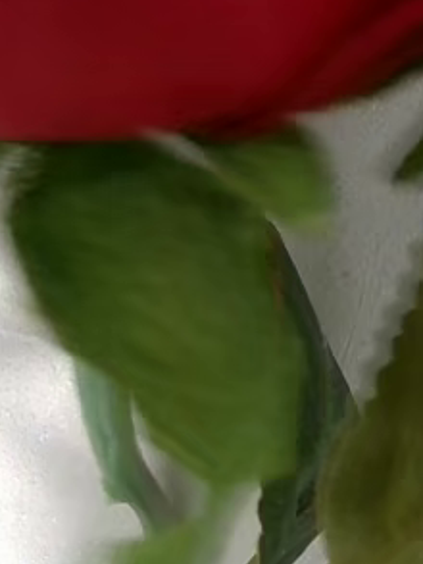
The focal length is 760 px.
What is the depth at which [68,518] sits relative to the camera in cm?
9.9

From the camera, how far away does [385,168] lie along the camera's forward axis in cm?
8.5

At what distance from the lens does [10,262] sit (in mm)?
86

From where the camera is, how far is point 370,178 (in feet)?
0.279

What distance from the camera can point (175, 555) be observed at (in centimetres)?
9.5

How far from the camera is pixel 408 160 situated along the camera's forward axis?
0.085 meters

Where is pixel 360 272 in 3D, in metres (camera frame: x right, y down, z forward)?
(0.017, -0.001, 0.087)

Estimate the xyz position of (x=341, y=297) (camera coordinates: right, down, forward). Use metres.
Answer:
(0.015, 0.002, 0.088)

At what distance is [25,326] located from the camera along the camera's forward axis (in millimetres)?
91

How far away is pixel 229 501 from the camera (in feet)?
0.299

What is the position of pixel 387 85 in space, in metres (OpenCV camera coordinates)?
(0.019, -0.021, 0.083)

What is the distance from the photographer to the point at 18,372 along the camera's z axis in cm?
9.4
